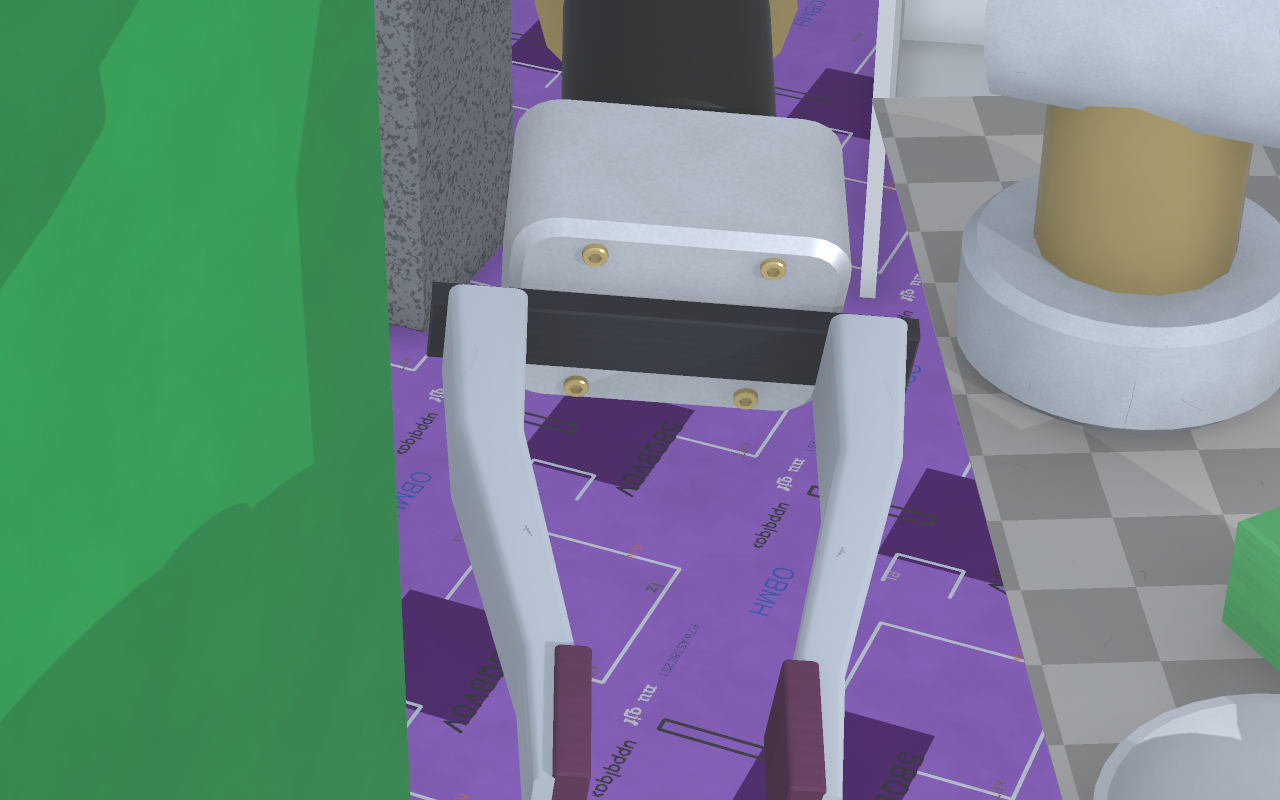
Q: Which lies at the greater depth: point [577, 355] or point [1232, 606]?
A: Point [1232, 606]
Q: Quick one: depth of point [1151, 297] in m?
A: Approximately 0.775 meters
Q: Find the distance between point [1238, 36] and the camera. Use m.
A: Approximately 0.715 meters
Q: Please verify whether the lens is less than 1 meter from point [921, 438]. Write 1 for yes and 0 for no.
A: 0
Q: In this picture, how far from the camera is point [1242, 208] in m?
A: Approximately 0.785 meters
